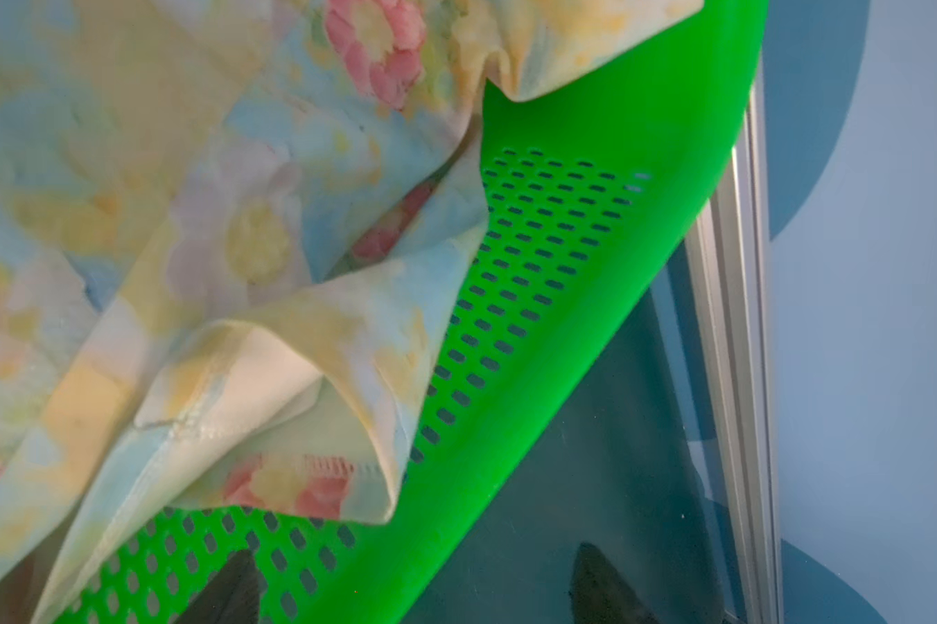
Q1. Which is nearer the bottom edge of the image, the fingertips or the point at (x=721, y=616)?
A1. the point at (x=721, y=616)

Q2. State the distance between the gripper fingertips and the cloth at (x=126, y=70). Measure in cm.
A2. 12.3 cm

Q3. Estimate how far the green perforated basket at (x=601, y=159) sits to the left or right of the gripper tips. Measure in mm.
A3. 76 mm to the right

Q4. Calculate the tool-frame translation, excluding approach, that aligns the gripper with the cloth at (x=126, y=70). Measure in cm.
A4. 6.9 cm to the left, then 8.1 cm up

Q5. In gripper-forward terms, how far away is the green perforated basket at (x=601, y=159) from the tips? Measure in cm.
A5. 12.5 cm

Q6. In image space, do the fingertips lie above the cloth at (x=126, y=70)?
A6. no

